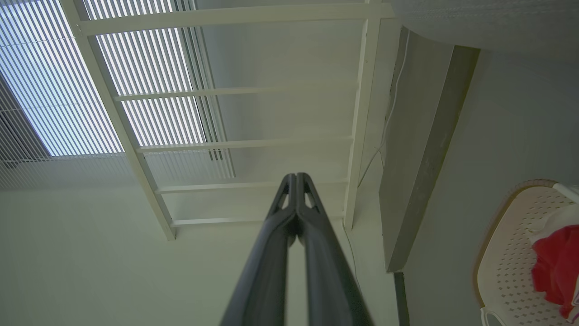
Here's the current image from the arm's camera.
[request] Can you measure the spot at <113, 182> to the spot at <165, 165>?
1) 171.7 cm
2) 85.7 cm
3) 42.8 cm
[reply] 3)
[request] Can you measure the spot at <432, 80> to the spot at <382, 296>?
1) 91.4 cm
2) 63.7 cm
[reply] 1)
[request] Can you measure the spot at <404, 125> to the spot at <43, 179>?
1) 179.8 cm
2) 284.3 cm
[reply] 1)
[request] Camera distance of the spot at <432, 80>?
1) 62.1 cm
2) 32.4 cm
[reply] 1)
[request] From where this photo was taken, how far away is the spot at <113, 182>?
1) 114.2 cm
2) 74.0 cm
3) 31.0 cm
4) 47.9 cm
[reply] 1)
